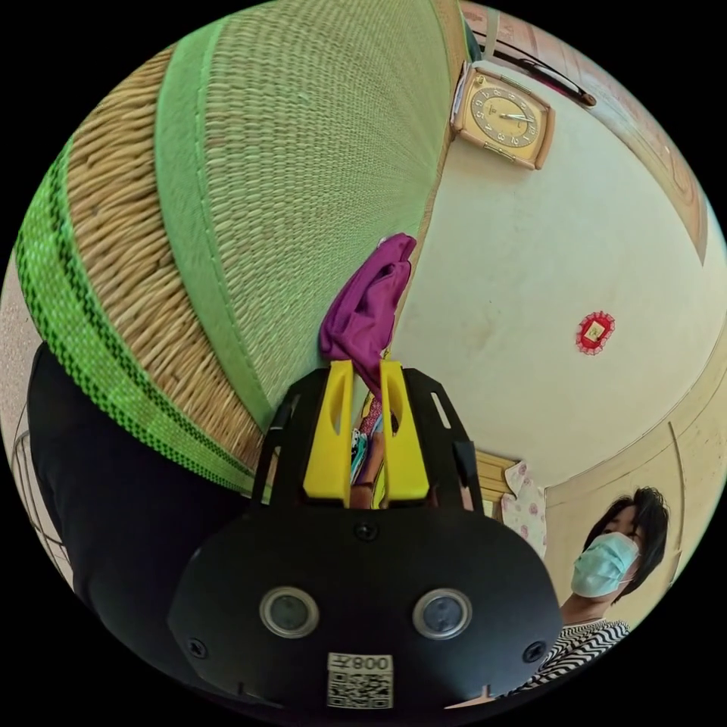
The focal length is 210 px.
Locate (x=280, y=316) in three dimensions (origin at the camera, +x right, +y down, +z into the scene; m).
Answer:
(-0.048, -0.031, 0.113)

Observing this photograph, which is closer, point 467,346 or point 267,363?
point 267,363

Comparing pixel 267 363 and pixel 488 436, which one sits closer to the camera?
pixel 267 363

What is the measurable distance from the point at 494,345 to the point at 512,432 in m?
1.018

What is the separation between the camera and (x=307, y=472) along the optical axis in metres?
0.068

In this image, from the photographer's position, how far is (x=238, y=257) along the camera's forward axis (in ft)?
0.215

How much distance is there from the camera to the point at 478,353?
48.49 inches

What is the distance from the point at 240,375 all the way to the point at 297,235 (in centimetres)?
7.9

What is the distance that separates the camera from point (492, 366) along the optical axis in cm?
125.6

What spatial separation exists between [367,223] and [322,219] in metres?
0.116

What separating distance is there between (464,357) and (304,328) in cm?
133.0

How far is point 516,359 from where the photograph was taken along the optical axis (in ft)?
3.792

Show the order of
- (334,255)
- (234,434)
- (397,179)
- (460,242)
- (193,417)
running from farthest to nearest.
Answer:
(460,242) → (397,179) → (334,255) → (234,434) → (193,417)

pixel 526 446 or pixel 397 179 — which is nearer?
pixel 397 179

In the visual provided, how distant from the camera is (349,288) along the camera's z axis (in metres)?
0.218

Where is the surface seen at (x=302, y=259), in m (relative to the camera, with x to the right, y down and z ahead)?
(-0.038, -0.066, 0.114)

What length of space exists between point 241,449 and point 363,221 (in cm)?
22.8

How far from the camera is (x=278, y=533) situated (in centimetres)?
4.5

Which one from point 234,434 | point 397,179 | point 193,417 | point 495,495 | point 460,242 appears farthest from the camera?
point 495,495

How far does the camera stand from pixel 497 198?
0.635m

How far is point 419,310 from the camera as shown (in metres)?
1.183

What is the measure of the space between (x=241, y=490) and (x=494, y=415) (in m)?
1.861

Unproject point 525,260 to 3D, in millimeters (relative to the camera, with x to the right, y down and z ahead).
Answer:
(759, -526, 771)
